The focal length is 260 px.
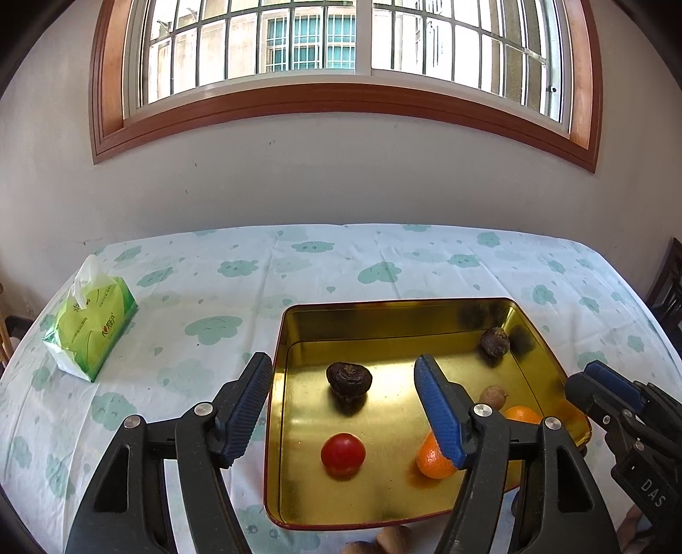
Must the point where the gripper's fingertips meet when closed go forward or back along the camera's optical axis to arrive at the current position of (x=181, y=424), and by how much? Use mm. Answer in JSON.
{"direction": "back", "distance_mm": 69}

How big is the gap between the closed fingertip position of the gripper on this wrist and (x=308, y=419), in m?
0.097

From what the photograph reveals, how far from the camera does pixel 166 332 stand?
0.844 ft

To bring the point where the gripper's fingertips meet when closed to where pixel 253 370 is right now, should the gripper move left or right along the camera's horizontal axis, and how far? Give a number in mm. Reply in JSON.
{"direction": "left", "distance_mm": 36}

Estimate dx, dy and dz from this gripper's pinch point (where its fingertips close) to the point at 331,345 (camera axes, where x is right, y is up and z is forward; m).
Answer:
(-0.011, -0.021, 0.124)

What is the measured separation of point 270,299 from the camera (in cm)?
31.4

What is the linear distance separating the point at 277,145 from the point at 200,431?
576mm

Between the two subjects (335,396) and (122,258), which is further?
(122,258)

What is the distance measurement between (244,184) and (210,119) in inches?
7.25

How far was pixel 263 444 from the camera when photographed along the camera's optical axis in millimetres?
171

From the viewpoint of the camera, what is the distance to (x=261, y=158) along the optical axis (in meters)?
0.516

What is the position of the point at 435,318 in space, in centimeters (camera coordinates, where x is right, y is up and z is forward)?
(9.3, -3.0, 25.1)

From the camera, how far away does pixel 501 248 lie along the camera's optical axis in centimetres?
44.5

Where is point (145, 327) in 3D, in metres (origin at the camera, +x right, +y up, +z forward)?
(-0.248, -0.049, 0.260)

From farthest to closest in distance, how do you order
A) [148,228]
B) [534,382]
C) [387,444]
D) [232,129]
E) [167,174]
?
[148,228] > [167,174] > [232,129] > [534,382] > [387,444]

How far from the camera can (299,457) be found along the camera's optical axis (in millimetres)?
164

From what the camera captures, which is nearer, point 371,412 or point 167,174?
point 371,412

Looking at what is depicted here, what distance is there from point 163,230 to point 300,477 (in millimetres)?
704

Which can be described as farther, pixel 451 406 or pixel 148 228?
pixel 148 228

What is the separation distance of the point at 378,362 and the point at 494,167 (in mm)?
594

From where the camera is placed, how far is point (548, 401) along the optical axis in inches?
6.77

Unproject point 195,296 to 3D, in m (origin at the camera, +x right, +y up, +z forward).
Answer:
(-0.197, -0.011, 0.312)

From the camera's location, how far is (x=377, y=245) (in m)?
0.428

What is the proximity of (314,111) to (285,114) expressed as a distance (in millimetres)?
64

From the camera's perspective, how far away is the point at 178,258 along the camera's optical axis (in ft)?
1.291

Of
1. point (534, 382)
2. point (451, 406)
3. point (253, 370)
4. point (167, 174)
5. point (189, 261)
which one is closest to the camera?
point (451, 406)

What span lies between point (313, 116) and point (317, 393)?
1.733 ft
